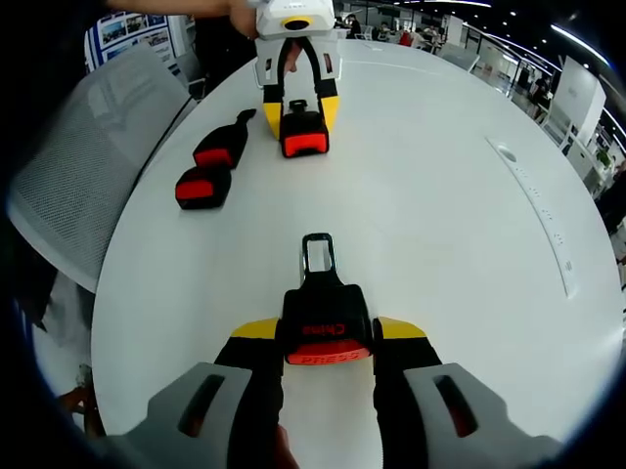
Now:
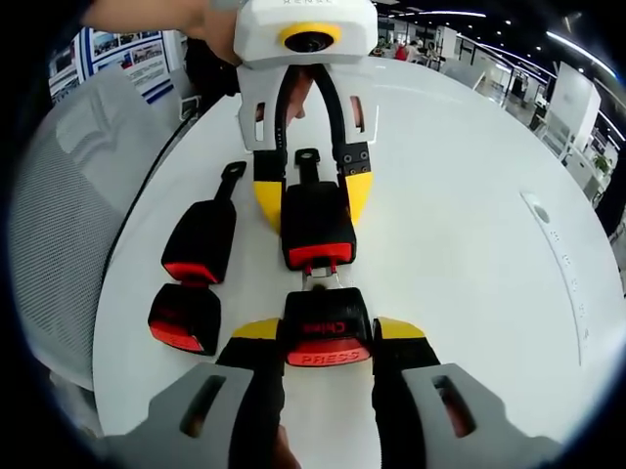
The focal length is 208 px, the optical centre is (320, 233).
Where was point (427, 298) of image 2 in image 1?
[384, 180]
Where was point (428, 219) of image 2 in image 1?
[391, 140]
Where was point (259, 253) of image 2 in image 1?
[262, 154]
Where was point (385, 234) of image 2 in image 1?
[354, 144]
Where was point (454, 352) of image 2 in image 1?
[409, 218]
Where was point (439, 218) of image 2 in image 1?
[400, 141]
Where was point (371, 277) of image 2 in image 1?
[339, 164]
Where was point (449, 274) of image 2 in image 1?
[404, 170]
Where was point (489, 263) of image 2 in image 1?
[445, 172]
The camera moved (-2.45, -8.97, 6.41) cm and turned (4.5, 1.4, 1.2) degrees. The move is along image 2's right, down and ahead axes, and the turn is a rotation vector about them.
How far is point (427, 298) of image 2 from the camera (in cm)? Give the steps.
In image 1: (384, 180)
Lens distortion: too large to triangulate
Depth by eye ≈ 14.0 cm
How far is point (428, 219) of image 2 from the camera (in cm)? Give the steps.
In image 1: (391, 140)
Lens distortion: too large to triangulate
Depth by eye ≈ 18.8 cm
